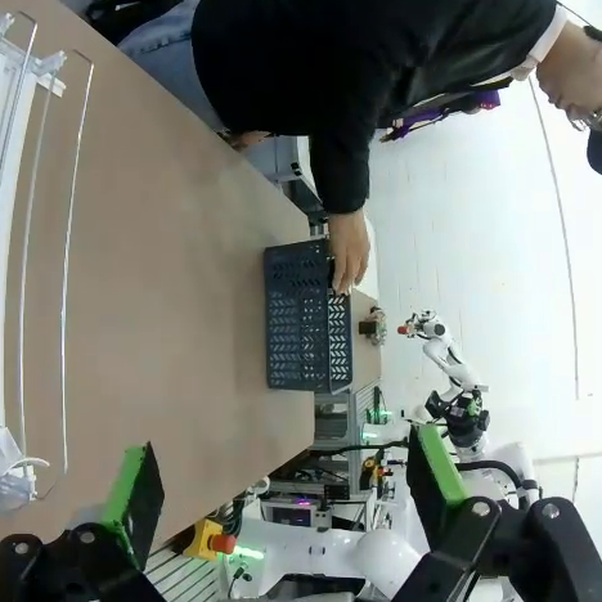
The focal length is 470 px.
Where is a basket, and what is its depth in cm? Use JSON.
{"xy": [308, 318], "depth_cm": 85.4}
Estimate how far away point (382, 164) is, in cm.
459.4
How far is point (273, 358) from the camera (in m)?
0.89
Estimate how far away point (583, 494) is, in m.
3.49
